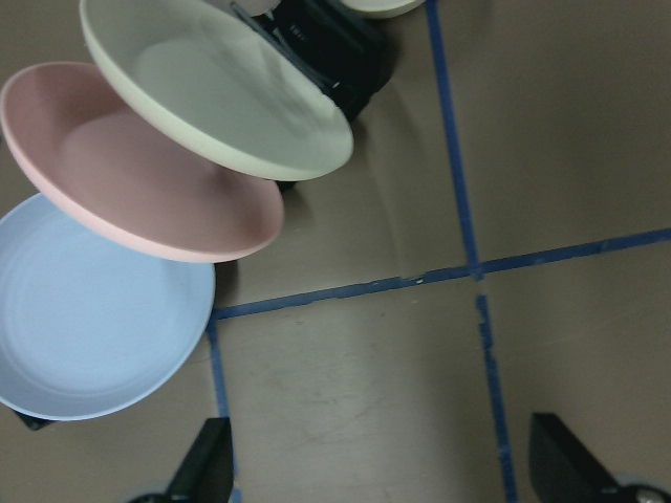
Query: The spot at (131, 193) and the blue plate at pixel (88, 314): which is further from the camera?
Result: the blue plate at pixel (88, 314)
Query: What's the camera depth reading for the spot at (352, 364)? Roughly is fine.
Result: roughly 432 millimetres
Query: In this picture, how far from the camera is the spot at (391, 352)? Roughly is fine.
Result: roughly 430 millimetres
